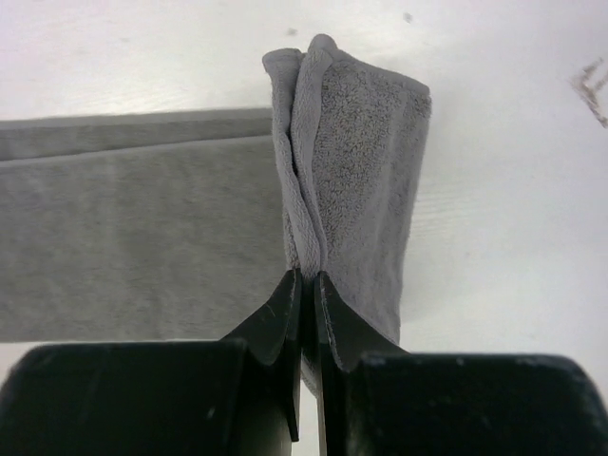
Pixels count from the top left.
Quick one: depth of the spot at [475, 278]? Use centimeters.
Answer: Approximately 30.4 centimeters
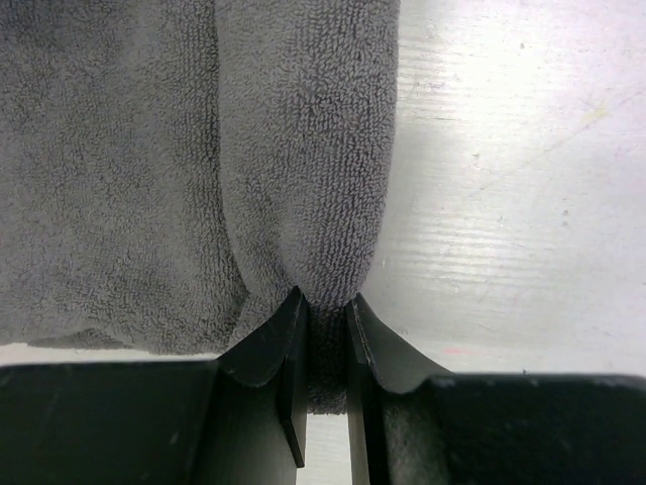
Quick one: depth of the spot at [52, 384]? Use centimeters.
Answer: Approximately 3.3 centimeters
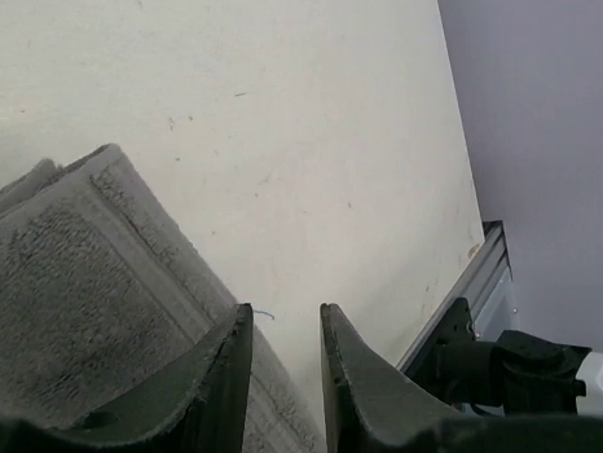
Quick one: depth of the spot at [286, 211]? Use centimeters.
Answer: Approximately 36.1 centimeters
